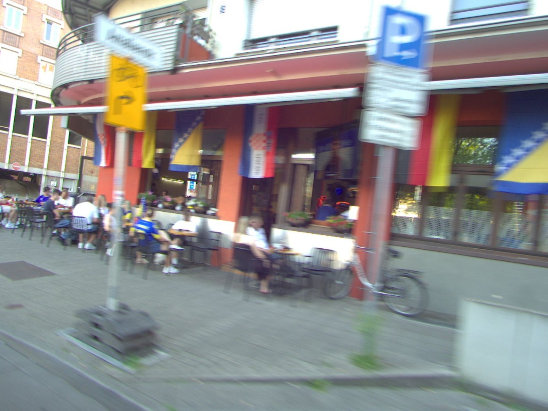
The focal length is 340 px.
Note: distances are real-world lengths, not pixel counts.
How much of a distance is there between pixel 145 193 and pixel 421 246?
7037 mm

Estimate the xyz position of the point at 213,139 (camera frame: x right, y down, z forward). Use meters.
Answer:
(-2.20, -2.31, 12.27)

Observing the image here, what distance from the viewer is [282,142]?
7583 mm

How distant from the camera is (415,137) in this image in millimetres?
3575

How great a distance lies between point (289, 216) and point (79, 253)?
491 cm

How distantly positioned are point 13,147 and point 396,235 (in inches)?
1251

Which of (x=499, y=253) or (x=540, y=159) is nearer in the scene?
(x=540, y=159)

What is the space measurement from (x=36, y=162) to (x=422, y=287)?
106 ft

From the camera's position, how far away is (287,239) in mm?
7292

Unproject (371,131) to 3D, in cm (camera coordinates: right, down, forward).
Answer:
(98, -73, 349)

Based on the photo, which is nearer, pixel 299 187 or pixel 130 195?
pixel 299 187

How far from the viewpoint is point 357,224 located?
6.37m

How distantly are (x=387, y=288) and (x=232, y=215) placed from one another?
12.5 feet

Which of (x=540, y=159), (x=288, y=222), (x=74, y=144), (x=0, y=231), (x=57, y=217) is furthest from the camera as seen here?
(x=74, y=144)

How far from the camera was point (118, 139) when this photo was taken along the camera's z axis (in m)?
9.77

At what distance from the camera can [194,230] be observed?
307 inches

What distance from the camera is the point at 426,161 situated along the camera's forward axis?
5.70 m

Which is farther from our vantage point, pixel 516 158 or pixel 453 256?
pixel 453 256

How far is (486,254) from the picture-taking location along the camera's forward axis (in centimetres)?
569

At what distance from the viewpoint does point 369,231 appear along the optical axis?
6104mm

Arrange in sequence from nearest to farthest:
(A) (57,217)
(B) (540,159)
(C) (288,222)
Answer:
1. (B) (540,159)
2. (C) (288,222)
3. (A) (57,217)

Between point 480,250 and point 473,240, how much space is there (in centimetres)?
21

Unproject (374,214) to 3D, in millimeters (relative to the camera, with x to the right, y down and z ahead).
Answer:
(1792, 166, 6129)
